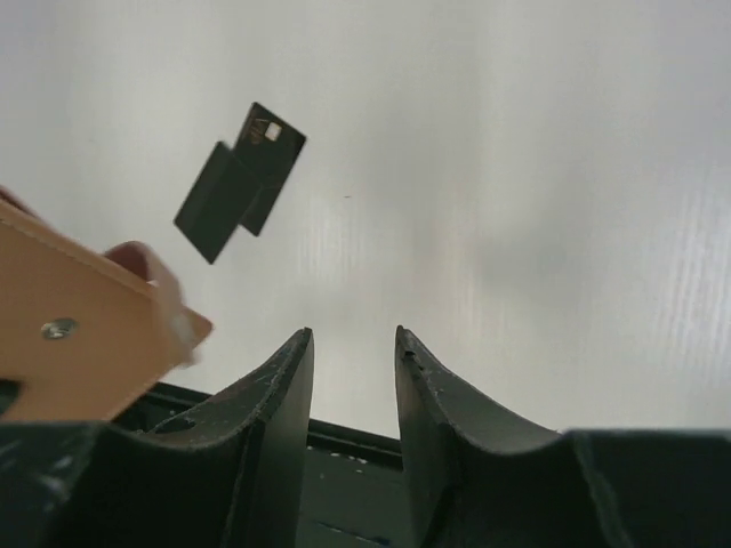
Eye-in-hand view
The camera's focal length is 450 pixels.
Of the small white square @ (272, 131) and the wallet @ (95, 325), how many sit further left in the photo than the wallet @ (95, 325): none or one? -> none
To drag the wallet @ (95, 325) toward the centre of the photo, which way should it be pulled, left or right? -> right
